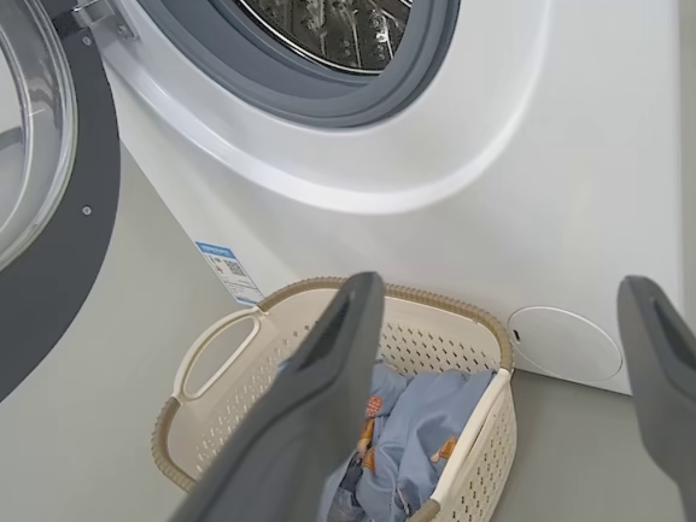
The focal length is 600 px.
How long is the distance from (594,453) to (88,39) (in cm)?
56.2

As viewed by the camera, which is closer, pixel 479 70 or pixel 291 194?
pixel 479 70

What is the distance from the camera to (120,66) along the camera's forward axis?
0.602 metres

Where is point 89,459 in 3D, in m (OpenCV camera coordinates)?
(-0.281, 0.219, 0.770)

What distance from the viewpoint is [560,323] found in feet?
1.634

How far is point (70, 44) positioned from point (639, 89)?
1.466 feet

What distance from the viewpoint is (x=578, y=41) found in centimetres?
31.1

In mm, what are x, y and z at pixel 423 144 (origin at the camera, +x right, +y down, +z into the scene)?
(58, -91, 463)

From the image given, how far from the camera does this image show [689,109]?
318 millimetres

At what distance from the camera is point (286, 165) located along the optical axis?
58.5 cm

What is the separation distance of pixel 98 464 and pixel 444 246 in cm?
48.8

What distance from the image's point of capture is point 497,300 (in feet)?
1.718

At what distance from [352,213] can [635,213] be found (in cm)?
25.8

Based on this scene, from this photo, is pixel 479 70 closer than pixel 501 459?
Yes

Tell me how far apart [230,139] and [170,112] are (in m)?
0.063

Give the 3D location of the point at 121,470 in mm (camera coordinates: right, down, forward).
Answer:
(-238, 223, 739)

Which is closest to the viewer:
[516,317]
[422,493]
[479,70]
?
[479,70]

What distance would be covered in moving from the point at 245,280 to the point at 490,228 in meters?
0.396

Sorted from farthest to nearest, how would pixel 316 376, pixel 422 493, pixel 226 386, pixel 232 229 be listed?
1. pixel 232 229
2. pixel 226 386
3. pixel 422 493
4. pixel 316 376

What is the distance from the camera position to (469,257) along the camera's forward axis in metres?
0.502

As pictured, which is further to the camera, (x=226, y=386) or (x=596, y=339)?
(x=226, y=386)

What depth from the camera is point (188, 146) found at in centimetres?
63.2

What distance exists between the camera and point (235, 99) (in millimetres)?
560
